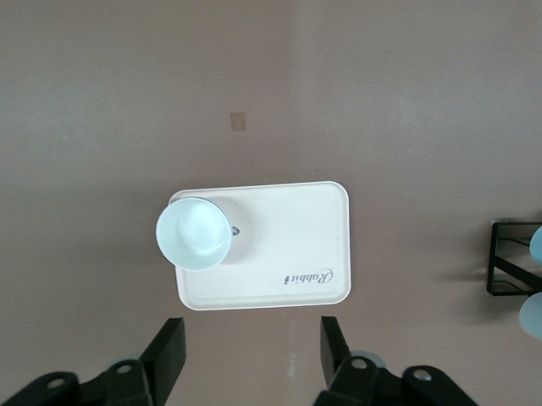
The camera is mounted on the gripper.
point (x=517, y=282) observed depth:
56.5 cm
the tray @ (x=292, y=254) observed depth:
57.4 cm
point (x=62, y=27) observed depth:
51.7 cm
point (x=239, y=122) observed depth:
53.7 cm
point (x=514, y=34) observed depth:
50.3 cm
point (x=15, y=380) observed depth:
63.3 cm
